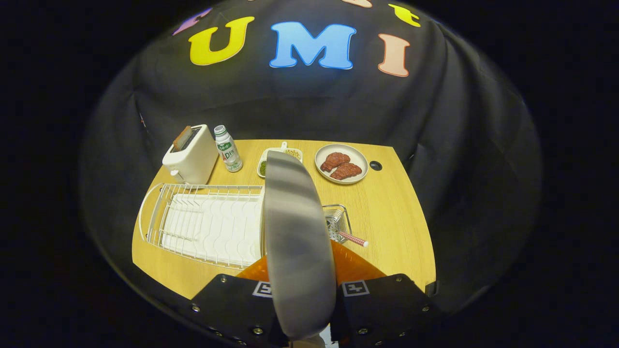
(1) What depth does the camera see the surface at <220, 109> at?
1) 60.3 cm
2) 29.2 cm
3) 124.1 cm
Solution: 1)
(2) What depth does the camera see the surface at <328, 152> at?
1) 63.5 cm
2) 36.6 cm
3) 110.1 cm
4) 21.1 cm
Solution: 1)
(3) What depth does the camera see the surface at <272, 109> at?
1) 66.0 cm
2) 107.9 cm
Solution: 1)
(4) What depth does the camera see the surface at <412, 126> at?
1) 8.6 cm
2) 36.1 cm
3) 17.7 cm
4) 73.7 cm
Solution: 4)
